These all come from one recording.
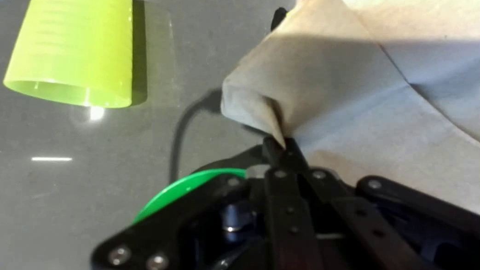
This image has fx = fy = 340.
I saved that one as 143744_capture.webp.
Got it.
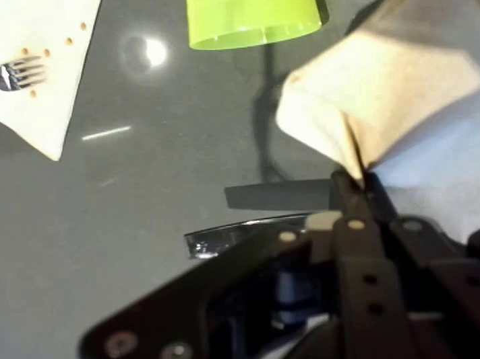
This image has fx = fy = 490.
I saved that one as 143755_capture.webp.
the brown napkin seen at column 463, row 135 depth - 160 millimetres.
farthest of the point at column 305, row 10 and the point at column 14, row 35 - The point at column 14, row 35.
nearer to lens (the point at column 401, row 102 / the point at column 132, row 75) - The point at column 401, row 102.
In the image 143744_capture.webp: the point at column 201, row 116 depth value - 236 millimetres.
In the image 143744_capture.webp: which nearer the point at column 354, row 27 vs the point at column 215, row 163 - The point at column 354, row 27.
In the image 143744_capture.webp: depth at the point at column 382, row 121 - 180 millimetres.
